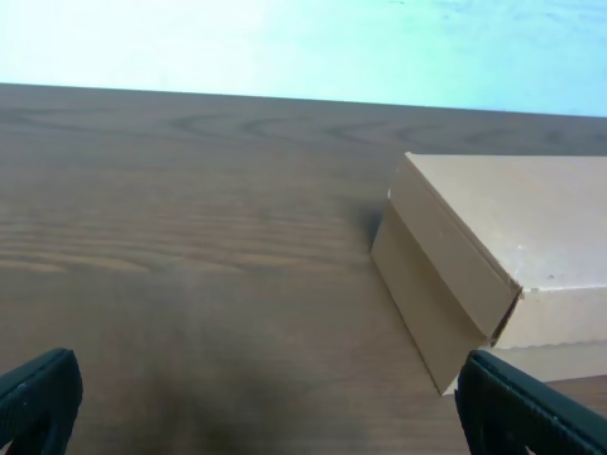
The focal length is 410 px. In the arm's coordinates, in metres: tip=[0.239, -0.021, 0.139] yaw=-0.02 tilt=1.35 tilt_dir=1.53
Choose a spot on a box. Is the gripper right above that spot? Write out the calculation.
Box: pixel (520, 247)
Where the gripper would land: below the image
Gap right in the image ~ 0.142 m
Gap up in the image ~ 0.111 m
Image right, in the arm's axes = (cos(yaw), sin(yaw)) = (cos(-0.02), sin(-0.02)) = (1.000, -0.020)
Image up, in the arm's axes = (-sin(yaw), cos(yaw)) = (0.020, 1.000)
Move = gap right * image right + gap up * image up = 0.142 * (1.000, -0.020) + 0.111 * (0.020, 1.000) = (0.144, 0.108) m
New position = tip + move = (0.239, -0.021) + (0.144, 0.108) = (0.383, 0.087) m
Distance to move = sqrt(0.144**2 + 0.108**2) = 0.180 m
Lined up (within 0.02 m)? 0.180 >= 0.02, so no
